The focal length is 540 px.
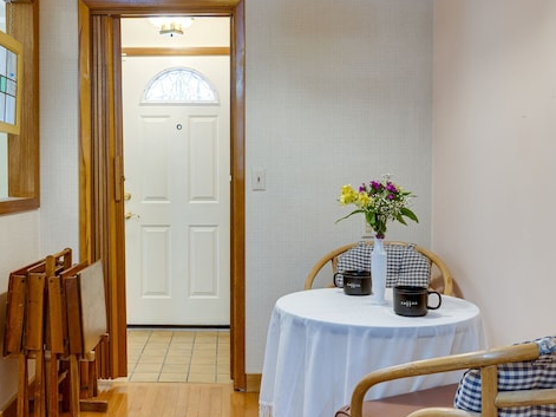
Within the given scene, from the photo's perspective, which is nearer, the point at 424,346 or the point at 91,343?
the point at 424,346

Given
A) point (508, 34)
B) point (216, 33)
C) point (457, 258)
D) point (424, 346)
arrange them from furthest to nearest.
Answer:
point (216, 33) > point (457, 258) > point (508, 34) > point (424, 346)

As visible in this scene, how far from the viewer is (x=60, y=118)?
9.25 ft

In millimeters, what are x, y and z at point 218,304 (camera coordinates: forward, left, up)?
(4134, 451, -728)

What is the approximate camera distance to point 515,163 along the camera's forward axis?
202 centimetres

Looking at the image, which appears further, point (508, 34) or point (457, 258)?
point (457, 258)

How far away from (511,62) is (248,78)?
131 centimetres

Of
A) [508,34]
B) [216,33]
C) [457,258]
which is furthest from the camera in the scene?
[216,33]

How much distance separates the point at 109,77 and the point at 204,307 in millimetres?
1941

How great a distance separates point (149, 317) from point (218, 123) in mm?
1559

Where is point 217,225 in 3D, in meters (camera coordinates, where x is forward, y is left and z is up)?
(4.08, 0.45, -0.12)

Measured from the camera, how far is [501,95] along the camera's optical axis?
2.14m

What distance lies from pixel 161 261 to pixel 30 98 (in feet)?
5.65

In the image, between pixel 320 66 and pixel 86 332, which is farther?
pixel 320 66

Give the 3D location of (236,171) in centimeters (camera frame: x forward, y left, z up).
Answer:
(287, 22, 19)

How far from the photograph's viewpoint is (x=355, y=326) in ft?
5.39

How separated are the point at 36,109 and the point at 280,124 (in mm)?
1255

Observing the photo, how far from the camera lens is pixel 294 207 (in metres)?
2.90

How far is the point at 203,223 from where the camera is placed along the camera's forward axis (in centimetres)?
408

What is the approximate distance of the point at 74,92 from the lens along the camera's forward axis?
2.82 meters

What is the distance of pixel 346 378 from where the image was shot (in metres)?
1.64

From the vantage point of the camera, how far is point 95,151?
9.45 feet

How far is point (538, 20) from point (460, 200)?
92 cm
